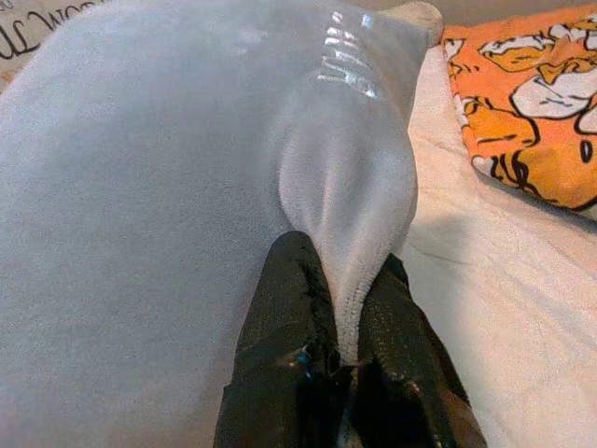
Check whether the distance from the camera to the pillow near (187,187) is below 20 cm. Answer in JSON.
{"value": true}
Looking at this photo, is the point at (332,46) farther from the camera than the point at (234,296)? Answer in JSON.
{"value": true}
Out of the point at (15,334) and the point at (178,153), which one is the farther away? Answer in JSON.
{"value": "point at (178,153)"}
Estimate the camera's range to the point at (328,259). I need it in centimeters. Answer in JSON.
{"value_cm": 8.2}
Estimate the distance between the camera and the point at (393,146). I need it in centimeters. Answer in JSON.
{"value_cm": 11.0}
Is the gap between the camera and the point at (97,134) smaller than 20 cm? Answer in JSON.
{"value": true}
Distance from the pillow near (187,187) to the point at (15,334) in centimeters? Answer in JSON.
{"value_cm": 5.2}
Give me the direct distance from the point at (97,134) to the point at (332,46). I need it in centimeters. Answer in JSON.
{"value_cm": 9.9}
